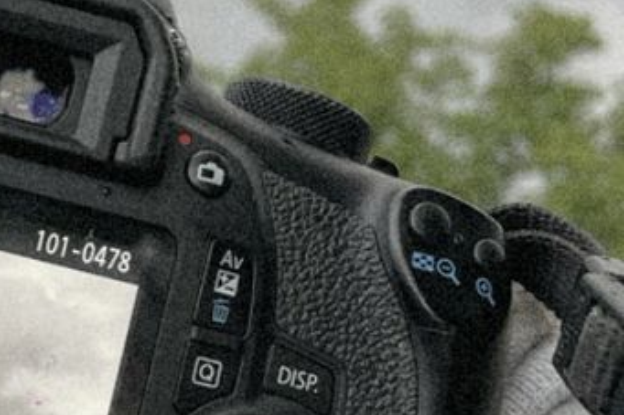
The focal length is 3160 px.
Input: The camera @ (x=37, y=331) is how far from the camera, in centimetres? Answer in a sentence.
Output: The camera @ (x=37, y=331) lies at roughly 42.8 centimetres from the camera.
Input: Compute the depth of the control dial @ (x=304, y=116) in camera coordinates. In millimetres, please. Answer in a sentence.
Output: The distance from the camera to the control dial @ (x=304, y=116) is 462 millimetres.
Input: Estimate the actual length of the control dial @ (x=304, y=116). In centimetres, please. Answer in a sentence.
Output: The estimated length of the control dial @ (x=304, y=116) is 2.2 centimetres.
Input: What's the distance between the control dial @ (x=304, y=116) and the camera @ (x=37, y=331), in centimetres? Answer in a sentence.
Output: As the crow flies, the control dial @ (x=304, y=116) to the camera @ (x=37, y=331) is 6.1 centimetres.
